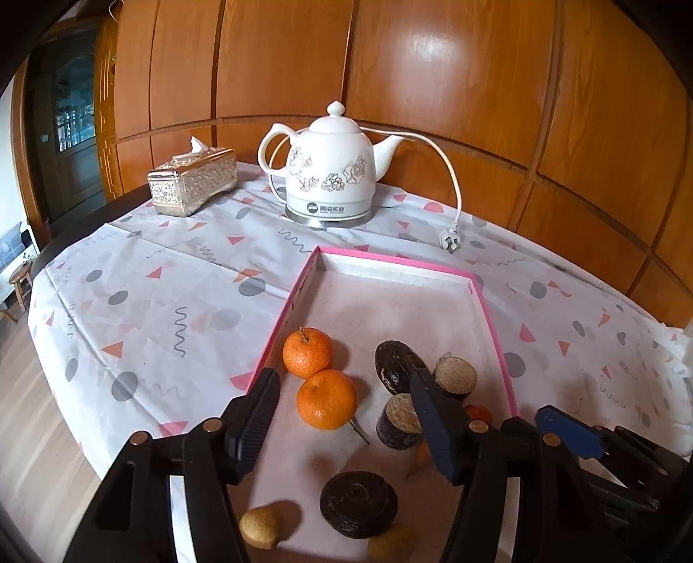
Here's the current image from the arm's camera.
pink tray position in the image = (282, 318)
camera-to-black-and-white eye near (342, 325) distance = not visible
